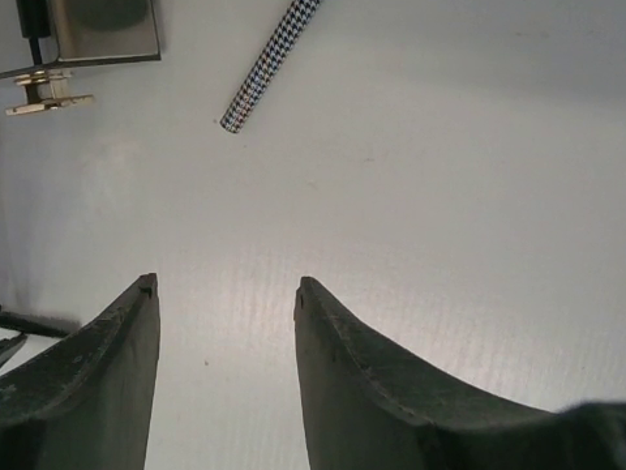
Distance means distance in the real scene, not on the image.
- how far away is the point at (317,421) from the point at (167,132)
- The estimated distance from the point at (317,421) to the point at (167,132) is 18 centimetres.
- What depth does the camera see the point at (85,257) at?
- The distance from the camera to the point at (85,257) is 29 centimetres.
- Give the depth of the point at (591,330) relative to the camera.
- By my estimate, the point at (591,330) is 21 centimetres from the camera.
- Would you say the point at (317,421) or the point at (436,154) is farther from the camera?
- Measured from the camera, the farther of the point at (317,421) and the point at (436,154) is the point at (436,154).
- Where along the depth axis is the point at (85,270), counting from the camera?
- Seen from the camera, the point at (85,270) lies at a depth of 29 centimetres.
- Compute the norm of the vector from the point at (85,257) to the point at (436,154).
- The actual distance between the point at (85,257) and the point at (436,154) is close to 19 centimetres.
